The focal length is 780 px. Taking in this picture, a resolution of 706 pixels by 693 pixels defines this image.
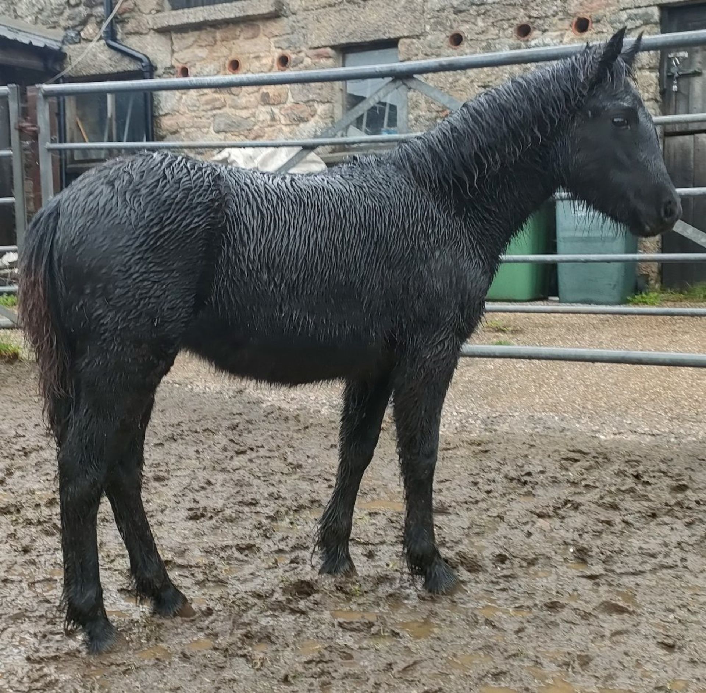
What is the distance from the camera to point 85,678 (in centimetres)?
213

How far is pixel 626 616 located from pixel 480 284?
3.85 ft

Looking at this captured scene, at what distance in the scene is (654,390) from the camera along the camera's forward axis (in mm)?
5203

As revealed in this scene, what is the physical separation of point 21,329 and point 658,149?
2221mm

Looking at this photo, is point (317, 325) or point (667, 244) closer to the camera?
point (317, 325)

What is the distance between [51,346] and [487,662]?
154 cm

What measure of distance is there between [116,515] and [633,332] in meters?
5.37

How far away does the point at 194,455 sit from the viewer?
4191 millimetres

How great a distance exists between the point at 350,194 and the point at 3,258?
640 cm

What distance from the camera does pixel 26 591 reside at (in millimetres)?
2646

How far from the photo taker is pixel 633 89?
268cm

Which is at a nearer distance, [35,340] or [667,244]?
[35,340]

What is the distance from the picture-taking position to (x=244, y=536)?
3.15 meters

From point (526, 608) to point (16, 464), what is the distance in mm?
2731

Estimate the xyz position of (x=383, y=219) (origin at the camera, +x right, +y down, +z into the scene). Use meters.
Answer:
(0.10, -0.41, 2.54)

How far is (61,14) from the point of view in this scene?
10.6 m

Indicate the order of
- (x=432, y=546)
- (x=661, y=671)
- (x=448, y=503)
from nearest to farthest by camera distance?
(x=661, y=671)
(x=432, y=546)
(x=448, y=503)

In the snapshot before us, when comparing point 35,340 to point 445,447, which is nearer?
point 35,340

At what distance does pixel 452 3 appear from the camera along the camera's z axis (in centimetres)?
844

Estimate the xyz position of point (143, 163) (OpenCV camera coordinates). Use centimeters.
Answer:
(-62, -54, 231)

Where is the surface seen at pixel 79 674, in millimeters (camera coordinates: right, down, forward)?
(-752, 902, 2145)

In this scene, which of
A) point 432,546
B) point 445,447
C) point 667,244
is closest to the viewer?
point 432,546

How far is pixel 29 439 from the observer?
443 centimetres
